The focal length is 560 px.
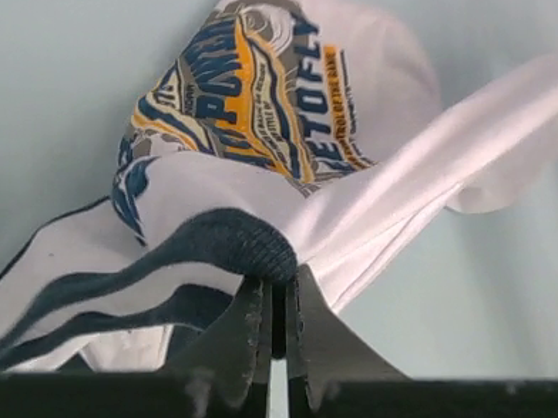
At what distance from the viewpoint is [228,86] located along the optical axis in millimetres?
372

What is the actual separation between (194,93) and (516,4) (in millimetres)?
402

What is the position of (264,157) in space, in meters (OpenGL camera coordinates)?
(-0.010, 0.035, -0.372)

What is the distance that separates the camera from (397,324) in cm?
44.8

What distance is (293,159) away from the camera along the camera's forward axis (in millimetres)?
386

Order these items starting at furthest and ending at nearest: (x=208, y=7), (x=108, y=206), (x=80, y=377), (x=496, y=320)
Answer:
(x=496, y=320)
(x=208, y=7)
(x=108, y=206)
(x=80, y=377)

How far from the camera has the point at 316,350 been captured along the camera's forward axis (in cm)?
8.8

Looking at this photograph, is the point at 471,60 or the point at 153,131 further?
the point at 471,60

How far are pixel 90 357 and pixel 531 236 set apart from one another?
428mm

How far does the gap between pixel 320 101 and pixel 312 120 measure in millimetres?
18

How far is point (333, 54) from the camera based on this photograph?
0.428m

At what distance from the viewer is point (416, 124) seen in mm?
455

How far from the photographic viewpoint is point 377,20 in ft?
1.504

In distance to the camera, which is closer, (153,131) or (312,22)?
(153,131)

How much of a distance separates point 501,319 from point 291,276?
0.433m

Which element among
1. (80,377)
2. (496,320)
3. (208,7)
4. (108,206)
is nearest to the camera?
(80,377)

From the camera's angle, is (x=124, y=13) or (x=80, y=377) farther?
(x=124, y=13)

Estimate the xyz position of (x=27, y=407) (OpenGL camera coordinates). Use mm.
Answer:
(-15, -12, -34)

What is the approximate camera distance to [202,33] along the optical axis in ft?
1.249

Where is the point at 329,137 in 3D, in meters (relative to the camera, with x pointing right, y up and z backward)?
(0.037, 0.053, -0.408)

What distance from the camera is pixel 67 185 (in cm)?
34.3

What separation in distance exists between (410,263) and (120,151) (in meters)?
0.254

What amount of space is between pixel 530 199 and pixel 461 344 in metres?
0.172
